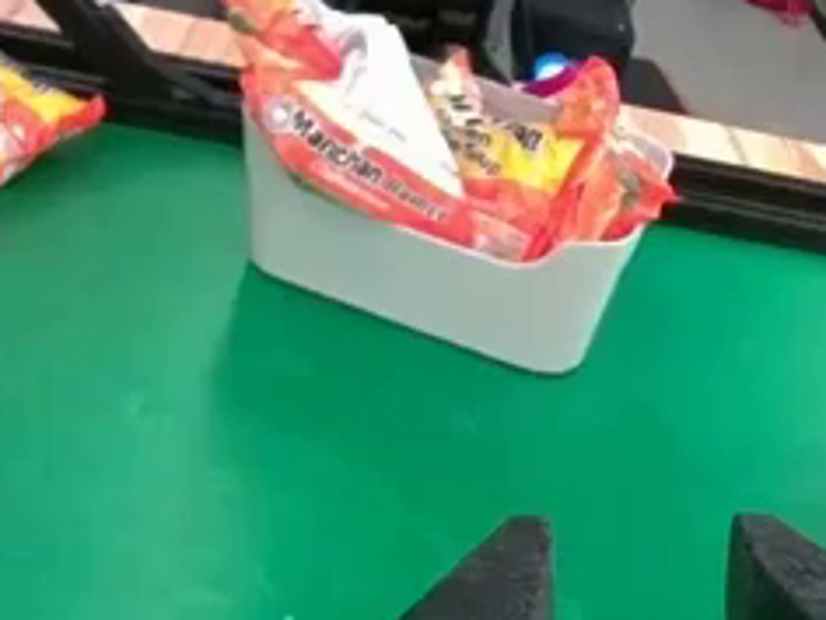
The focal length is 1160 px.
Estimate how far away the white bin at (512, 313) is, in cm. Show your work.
Actual span ~ 17.5 cm
Opposite edges: (248, 207), (602, 306)
Span in the image = sqrt((602 - 248)**2 + (306 - 207)**2) = 368 px
Distance from the camera = focal length * actual span / span in the image = 1160 * 17.5 / 368 = 55.2 cm
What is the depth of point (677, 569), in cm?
47.2
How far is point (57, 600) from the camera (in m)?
0.384
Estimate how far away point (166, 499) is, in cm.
43.3
